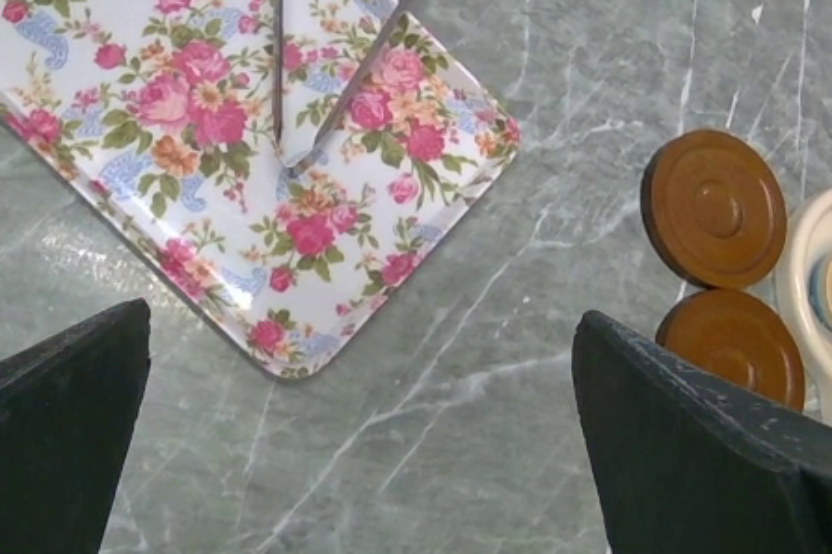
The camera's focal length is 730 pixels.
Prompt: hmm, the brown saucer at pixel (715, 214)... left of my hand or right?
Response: That's right.

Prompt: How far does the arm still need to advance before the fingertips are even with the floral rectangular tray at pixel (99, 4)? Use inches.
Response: 10.7 in in the pointing direction.

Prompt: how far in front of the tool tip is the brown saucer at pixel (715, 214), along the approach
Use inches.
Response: Roughly 9.6 in.

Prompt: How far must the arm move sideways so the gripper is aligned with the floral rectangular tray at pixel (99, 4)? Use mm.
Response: It's 158 mm to the left.

